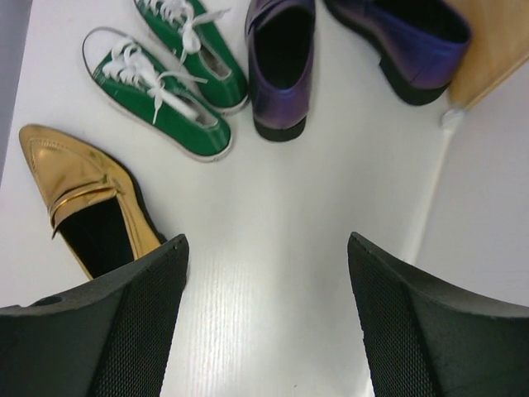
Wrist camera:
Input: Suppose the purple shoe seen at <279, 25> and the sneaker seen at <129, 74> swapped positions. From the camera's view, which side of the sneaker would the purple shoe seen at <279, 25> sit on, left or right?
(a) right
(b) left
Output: (b)
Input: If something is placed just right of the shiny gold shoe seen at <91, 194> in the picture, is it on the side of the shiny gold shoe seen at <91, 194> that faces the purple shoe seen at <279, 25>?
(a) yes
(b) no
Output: (a)
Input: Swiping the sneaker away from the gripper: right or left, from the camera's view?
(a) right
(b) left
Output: (b)
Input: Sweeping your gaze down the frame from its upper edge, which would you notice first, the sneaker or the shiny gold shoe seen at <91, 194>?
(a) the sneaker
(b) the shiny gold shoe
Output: (a)
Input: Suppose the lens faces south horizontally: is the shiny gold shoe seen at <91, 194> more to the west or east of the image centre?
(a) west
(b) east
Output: (b)
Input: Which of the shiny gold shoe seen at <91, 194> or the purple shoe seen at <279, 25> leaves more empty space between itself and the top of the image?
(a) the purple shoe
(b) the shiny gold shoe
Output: (b)
